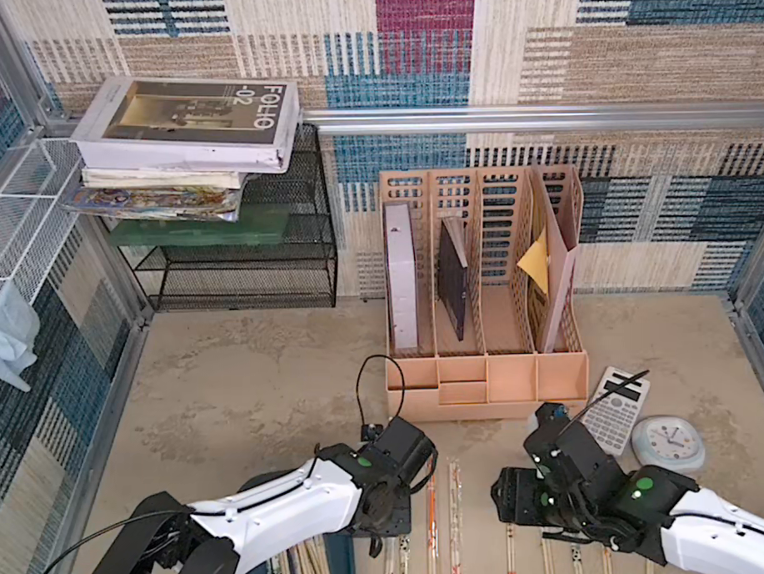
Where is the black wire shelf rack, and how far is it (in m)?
(302, 273), 1.222 m
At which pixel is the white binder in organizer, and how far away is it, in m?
(399, 240), 1.039 m
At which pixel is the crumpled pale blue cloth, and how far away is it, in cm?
(5, 343), 67.6 cm
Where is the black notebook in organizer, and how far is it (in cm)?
(451, 247), 106.9 cm
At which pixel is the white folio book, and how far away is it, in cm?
(229, 126), 84.7 cm
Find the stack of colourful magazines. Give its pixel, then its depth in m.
(115, 194), 0.839 m
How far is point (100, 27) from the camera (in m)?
0.859
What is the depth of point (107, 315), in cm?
117.4
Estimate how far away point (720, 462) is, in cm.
100.1
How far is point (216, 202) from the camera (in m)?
0.823
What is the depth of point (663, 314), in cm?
122.9
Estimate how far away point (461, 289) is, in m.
1.064
